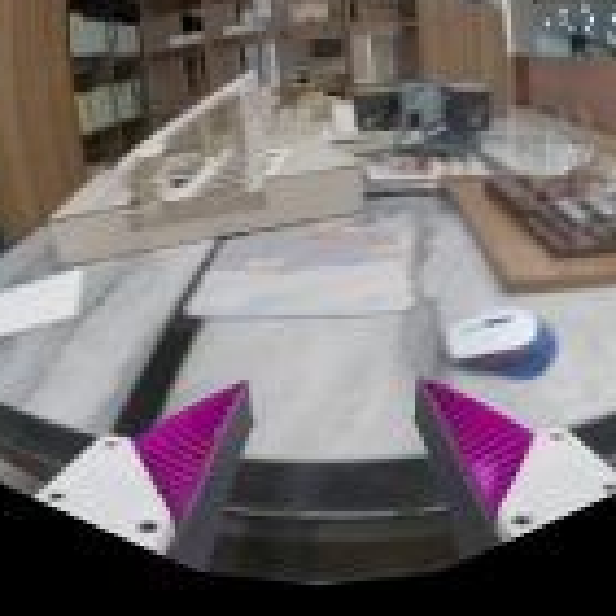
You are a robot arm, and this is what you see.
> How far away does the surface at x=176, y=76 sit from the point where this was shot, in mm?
It's 3032 mm away.
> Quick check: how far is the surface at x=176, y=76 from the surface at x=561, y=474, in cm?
Roughly 393.7 cm.
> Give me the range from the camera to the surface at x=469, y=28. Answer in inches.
Roughly 81.3 in.
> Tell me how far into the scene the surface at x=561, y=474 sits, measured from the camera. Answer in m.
Maybe 0.077 m.
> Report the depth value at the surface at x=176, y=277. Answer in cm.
Close to 51.4 cm.
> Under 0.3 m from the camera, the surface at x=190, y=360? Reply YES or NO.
NO
